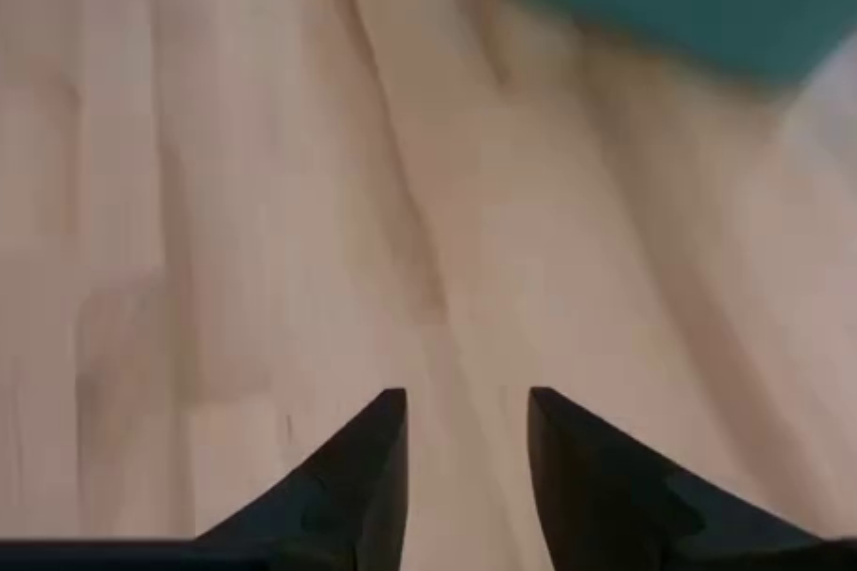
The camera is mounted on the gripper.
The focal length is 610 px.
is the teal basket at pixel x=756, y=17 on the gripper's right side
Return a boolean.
True
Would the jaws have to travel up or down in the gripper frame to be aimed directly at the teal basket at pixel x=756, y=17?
up
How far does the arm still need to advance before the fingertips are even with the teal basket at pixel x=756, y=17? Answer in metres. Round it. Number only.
0.28
